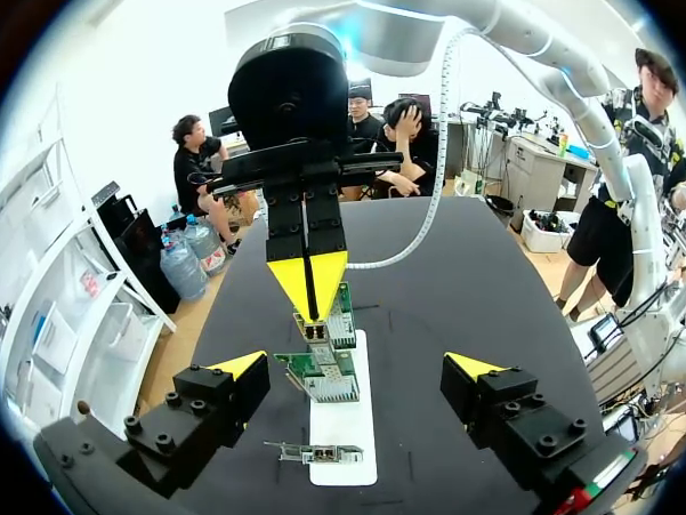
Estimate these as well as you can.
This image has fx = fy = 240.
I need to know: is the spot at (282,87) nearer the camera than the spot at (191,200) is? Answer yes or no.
yes
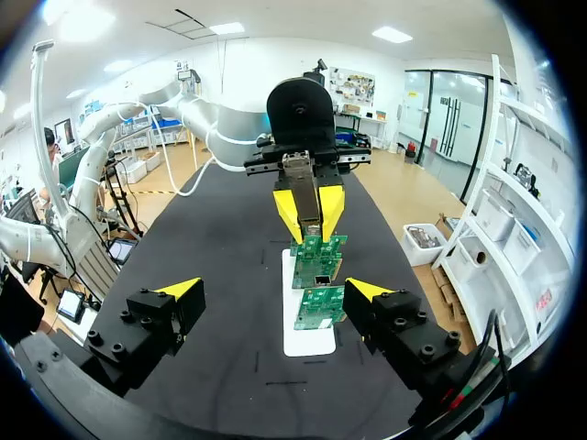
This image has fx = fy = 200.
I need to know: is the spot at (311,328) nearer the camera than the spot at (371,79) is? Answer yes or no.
yes
